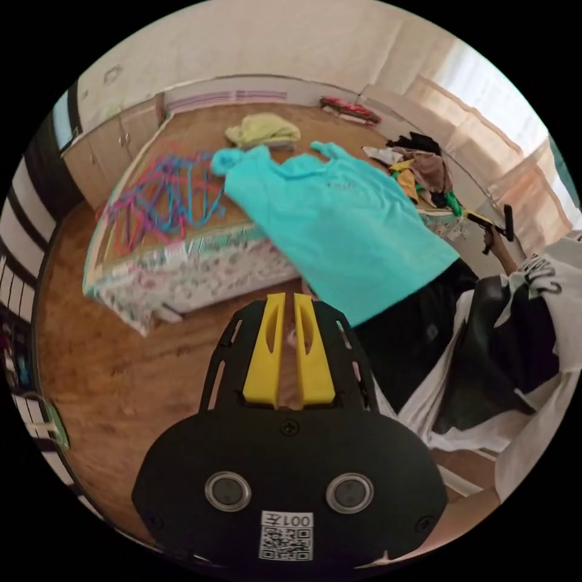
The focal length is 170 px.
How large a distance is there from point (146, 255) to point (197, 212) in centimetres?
16.2

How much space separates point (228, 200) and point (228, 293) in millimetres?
315

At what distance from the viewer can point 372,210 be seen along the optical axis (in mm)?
447

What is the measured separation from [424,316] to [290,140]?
74.1 cm

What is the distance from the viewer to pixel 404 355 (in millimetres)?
239

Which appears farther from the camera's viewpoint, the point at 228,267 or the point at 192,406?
the point at 192,406

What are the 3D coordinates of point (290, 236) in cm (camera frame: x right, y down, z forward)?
(-0.9, -12.9, 36.0)

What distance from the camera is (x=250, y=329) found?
0.293 feet

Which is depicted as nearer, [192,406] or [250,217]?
[250,217]

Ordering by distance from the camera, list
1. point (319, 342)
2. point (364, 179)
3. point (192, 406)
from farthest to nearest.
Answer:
point (192, 406)
point (364, 179)
point (319, 342)

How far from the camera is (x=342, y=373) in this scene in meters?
0.069

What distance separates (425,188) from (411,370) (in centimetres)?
90.6

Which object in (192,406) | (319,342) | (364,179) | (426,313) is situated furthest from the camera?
(192,406)

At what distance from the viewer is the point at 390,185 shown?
510mm

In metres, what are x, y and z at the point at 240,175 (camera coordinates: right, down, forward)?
(-0.142, -0.320, 0.379)

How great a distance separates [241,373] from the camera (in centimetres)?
6.8

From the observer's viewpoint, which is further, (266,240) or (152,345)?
(152,345)

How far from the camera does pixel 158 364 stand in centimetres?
67.2

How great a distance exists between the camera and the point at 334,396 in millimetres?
63

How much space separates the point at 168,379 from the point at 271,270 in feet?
2.491

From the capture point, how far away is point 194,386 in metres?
0.680

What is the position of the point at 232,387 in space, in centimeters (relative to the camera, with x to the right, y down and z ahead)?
(-2.6, 3.8, 6.3)

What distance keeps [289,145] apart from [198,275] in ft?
1.988
